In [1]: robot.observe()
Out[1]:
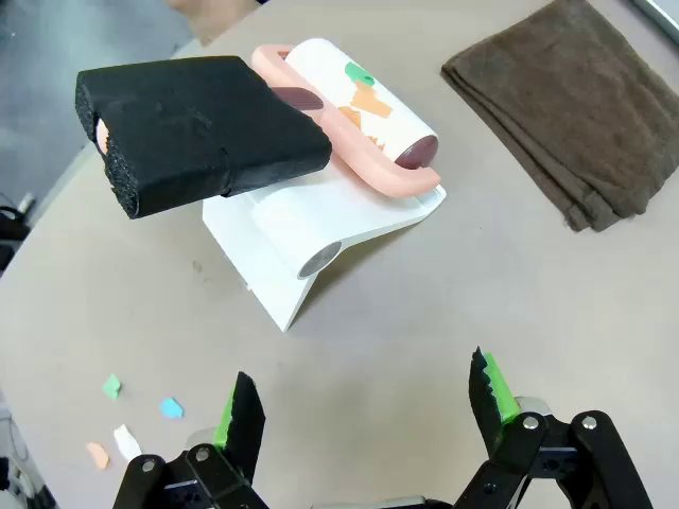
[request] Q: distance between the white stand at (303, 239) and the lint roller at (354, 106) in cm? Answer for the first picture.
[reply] 8.5 cm.
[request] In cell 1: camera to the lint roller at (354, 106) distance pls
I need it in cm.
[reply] 18.8 cm.
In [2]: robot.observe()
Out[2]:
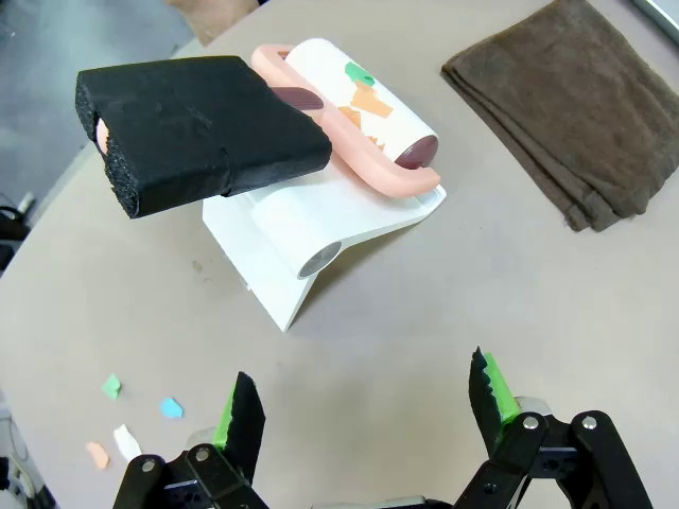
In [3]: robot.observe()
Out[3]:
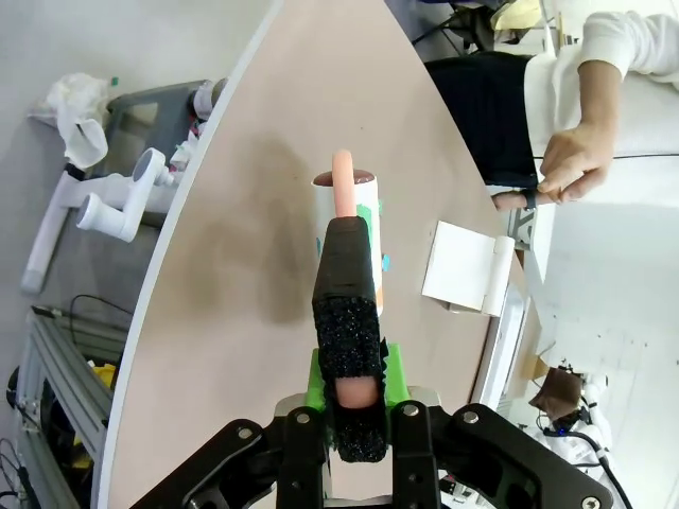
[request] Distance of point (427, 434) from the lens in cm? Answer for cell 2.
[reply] 22.6 cm.
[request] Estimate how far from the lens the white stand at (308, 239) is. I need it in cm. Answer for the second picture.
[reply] 15.2 cm.
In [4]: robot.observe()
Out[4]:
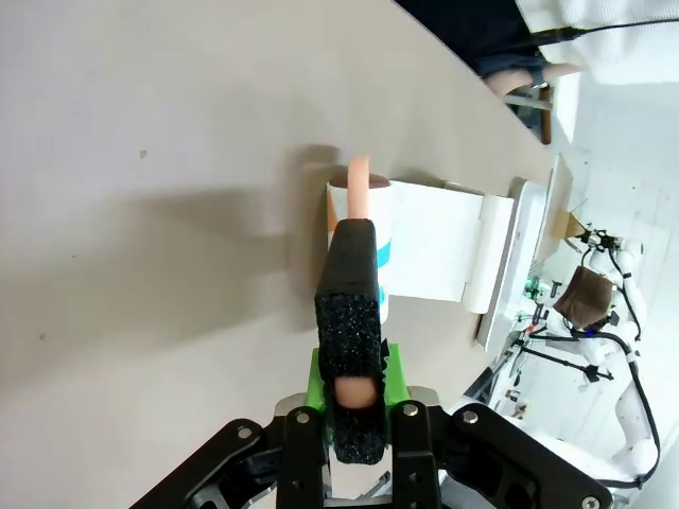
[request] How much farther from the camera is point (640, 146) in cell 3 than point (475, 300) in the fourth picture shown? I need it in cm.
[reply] 24.9 cm.
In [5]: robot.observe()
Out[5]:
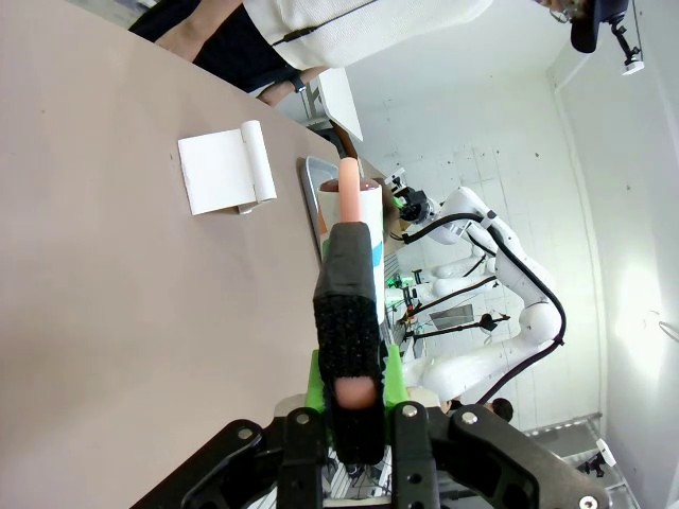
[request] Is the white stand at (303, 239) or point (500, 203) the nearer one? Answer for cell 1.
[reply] The white stand at (303, 239).
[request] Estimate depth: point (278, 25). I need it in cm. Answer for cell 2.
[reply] 27.6 cm.
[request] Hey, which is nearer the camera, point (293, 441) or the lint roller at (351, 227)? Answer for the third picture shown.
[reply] Point (293, 441).
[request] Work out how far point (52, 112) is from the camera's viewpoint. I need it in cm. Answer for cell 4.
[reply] 11.0 cm.
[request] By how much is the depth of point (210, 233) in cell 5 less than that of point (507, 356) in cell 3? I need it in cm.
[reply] 59.4 cm.
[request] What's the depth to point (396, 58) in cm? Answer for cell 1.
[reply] 25.8 cm.
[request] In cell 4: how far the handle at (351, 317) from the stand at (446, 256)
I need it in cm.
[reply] 24.1 cm.
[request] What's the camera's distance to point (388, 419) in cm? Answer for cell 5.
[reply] 11.1 cm.
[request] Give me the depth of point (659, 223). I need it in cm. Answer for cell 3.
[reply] 298.2 cm.
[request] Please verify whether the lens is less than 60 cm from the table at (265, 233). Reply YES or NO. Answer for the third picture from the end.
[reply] YES.
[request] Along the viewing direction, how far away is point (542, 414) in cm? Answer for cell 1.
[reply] 9.6 cm.
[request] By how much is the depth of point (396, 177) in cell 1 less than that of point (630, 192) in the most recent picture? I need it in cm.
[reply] 242.0 cm.
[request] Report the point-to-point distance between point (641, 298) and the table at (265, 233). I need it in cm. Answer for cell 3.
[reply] 465.1 cm.
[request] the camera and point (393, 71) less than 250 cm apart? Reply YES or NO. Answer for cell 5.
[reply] NO.
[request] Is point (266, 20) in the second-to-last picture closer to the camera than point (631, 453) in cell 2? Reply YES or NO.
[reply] YES.
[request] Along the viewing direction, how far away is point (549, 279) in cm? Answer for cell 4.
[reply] 302.8 cm.
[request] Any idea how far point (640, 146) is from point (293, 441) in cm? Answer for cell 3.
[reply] 83.5 cm.
